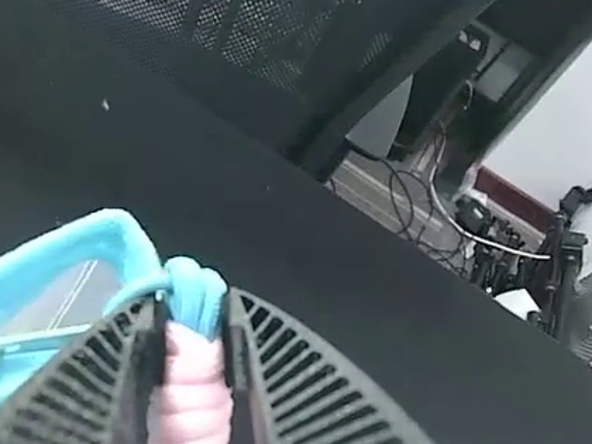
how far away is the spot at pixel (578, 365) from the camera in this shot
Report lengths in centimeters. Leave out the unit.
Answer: 46.3
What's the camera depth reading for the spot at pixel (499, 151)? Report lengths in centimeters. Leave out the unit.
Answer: 133.3
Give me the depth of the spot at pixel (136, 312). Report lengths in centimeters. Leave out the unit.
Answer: 12.2
